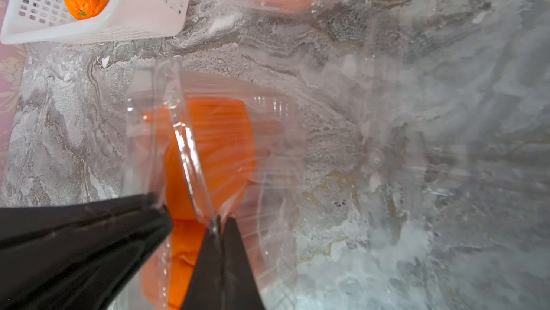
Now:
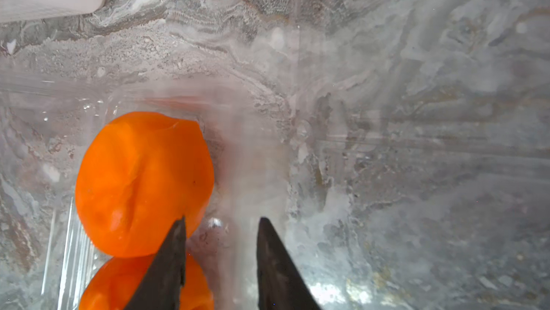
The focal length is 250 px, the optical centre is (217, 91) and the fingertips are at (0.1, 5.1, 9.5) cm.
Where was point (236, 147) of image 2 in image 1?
[302, 168]
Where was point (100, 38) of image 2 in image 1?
[178, 58]
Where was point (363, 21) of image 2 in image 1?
[447, 52]
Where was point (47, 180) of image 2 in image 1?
[126, 178]
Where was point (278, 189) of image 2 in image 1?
[346, 215]
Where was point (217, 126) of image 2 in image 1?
[282, 146]
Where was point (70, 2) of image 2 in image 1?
[159, 27]
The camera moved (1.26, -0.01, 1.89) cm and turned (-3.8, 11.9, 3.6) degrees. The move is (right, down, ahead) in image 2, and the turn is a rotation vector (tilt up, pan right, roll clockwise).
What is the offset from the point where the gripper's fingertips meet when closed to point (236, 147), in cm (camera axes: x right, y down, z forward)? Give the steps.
Match in image 1: (302, 168)
Lens distortion: small, but non-square pixels can throw off triangulation
Depth by eye ≈ 18.2 cm
Right of the camera ≈ 1.4 cm
Down from the camera ≈ 3.8 cm
Offset = (right, down, depth) - fingertips = (1.4, 3.8, 18.2) - (0.1, 5.1, 9.5) = (1.3, -1.3, 8.7) cm
Between the fingers? no
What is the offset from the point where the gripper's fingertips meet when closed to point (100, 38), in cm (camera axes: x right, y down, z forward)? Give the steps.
Match in image 1: (178, 58)
Lens distortion: small
Corrected for the turn = (178, 58) rotated by (3.8, -11.9, -3.6) degrees = (119, 43)
Shift in x = 119 - 100 = 19 px
Pixels from centre = 119 - 217 = -98 px
Depth = (focal length * move right - pixels from centre * move ahead) / shift = (250 * 1.26 - (-98) * 1.89) / 19 = (315 - (-185.22)) / 19 = 500.22 / 19 = 26.3 cm
Right of the camera ≈ -12.3 cm
Down from the camera ≈ -5.1 cm
Offset = (right, down, depth) - fingertips = (-12.3, -5.1, 26.3) - (0.1, 5.1, 9.5) = (-12.4, -10.2, 16.8) cm
Between the fingers? no
